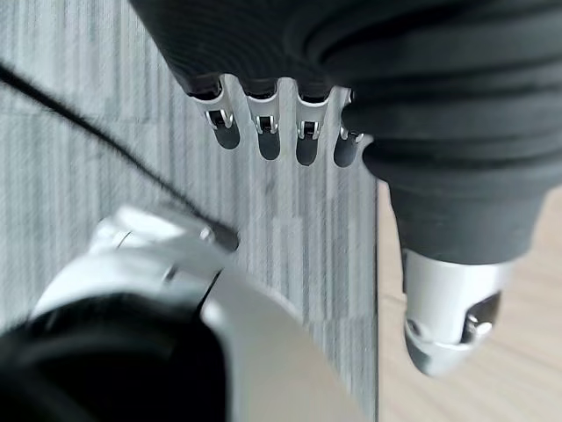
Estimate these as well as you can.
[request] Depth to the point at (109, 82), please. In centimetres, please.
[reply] 53.5 centimetres
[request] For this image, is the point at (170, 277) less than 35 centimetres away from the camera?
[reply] yes
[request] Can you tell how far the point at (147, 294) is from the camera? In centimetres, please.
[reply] 16.5 centimetres
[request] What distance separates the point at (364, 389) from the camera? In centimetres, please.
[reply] 70.1 centimetres
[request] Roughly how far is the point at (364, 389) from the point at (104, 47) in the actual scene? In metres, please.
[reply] 0.951 metres
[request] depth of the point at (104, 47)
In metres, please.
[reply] 0.532 metres
